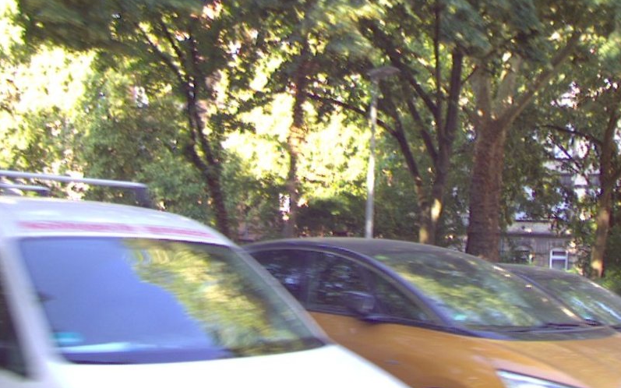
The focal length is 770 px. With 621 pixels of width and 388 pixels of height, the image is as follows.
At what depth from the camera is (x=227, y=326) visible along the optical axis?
3723 mm

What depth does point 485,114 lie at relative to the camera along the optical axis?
69.0 ft

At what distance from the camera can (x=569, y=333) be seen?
186 inches

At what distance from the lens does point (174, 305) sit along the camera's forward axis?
188 inches

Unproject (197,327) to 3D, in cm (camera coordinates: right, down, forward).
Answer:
(-57, 64, 377)

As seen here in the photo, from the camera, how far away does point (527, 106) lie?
76.5 feet

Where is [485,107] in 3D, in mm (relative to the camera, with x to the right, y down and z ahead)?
(4581, -2135, 21055)

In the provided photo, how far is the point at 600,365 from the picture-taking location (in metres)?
4.37

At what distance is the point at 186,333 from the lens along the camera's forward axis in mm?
3572

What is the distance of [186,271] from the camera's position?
4.87 meters

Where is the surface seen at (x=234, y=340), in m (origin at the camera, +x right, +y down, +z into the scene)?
(-0.37, 0.69, 3.68)

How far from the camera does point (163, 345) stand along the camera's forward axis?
126 inches

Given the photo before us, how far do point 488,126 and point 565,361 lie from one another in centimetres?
1716

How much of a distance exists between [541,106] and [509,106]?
13.8ft
